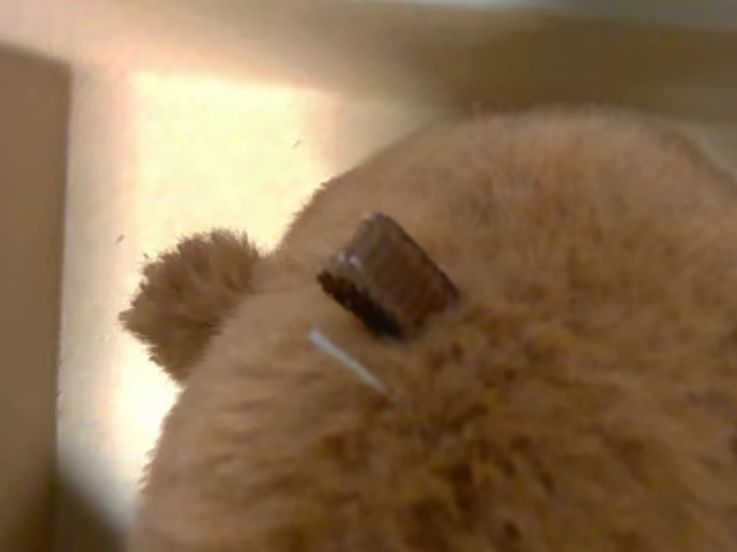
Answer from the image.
Question: Between the surface at [228, 197] and the surface at [228, 65], how far is it, in inches?
Answer: Roughly 1.4 in.

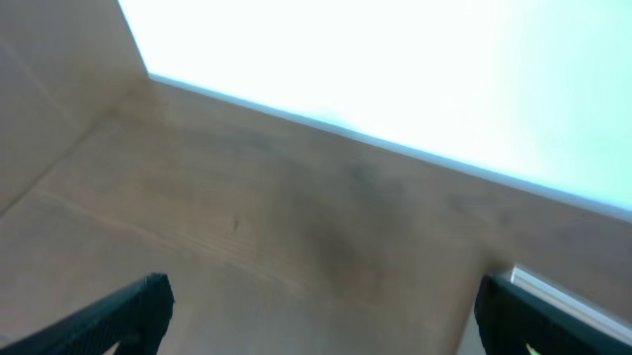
Question: Between the surface at [573, 286] and the surface at [15, 90], how far is it, in inches?
Answer: Roughly 37.4 in.

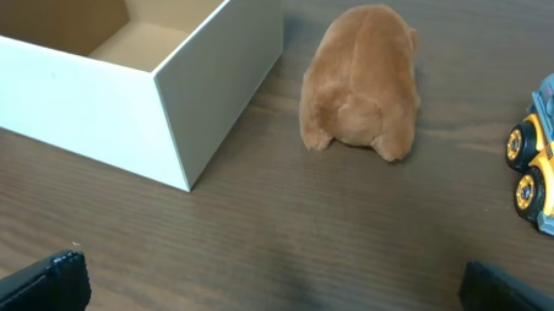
Question: Between the surface at [1, 89] and the surface at [549, 126], how far is it, in inches?
Answer: Roughly 14.6 in.

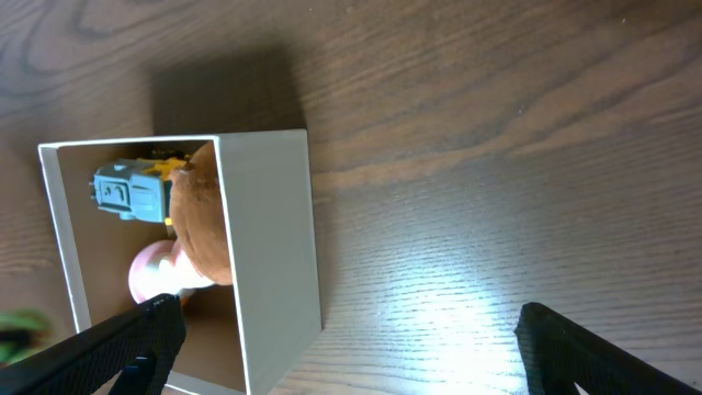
Question: Between the surface at [201, 216] and the surface at [484, 78], how far is it, in inches?
Answer: Roughly 8.3 in.

